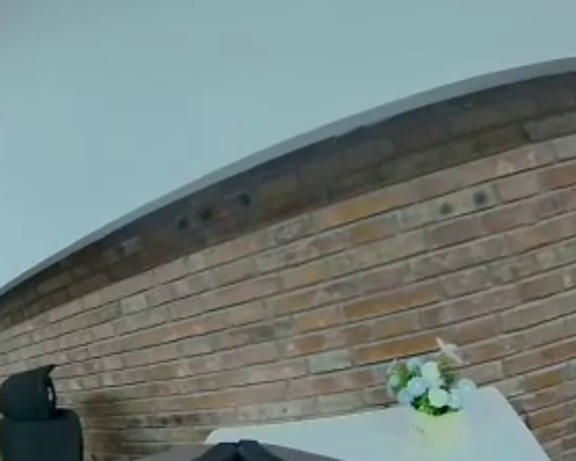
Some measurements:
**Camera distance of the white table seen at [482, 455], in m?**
0.453 m.

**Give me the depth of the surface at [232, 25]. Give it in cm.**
65.8 cm.

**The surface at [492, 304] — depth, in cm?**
67.9 cm.

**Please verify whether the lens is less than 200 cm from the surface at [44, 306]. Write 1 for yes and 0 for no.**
1

